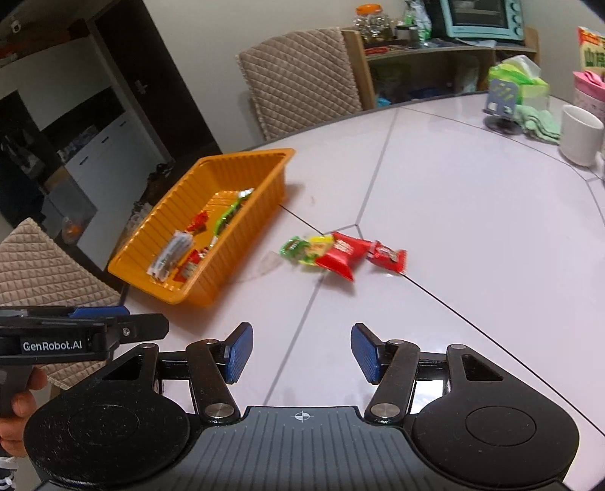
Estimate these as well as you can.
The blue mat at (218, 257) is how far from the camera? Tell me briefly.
I don't see a blue mat.
Locate any loose snacks and estimate the distance from the camera (m).
(340, 255), 0.287 metres
Give a pixel on the desk, and its distance along the optical axis in m.
(472, 226), 0.291 metres
Any tray in view? Yes or no?
yes
